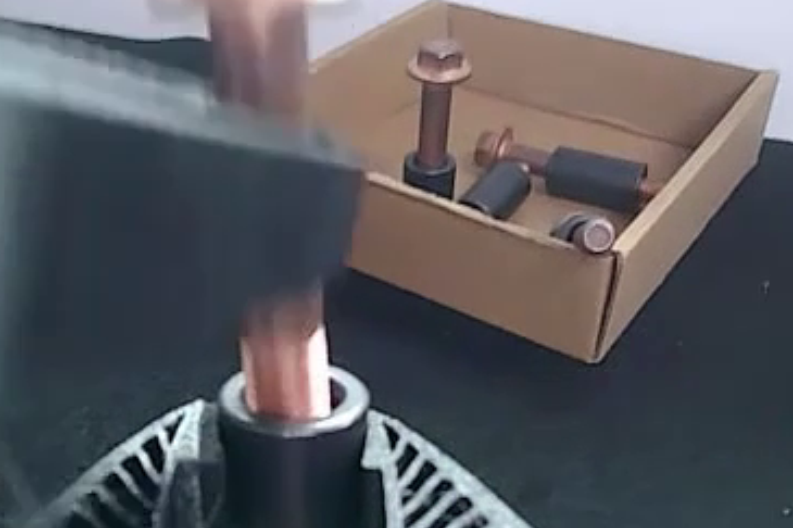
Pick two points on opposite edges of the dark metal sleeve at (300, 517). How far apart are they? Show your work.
Real size ≈ 1.8 cm
Edge pixels: (224, 517), (361, 517)
Size in the image = 361 - 224 = 137 px
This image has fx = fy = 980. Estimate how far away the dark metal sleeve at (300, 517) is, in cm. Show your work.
Depth = focal length · real size / size in the image = 980 · 1.8 / 137 = 12.9 cm
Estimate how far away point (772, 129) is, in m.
0.423
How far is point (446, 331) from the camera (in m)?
0.316
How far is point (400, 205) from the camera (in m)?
0.310
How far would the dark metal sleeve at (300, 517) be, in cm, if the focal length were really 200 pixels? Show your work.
Depth = focal length · real size / size in the image = 200 · 1.8 / 137 = 2.6 cm
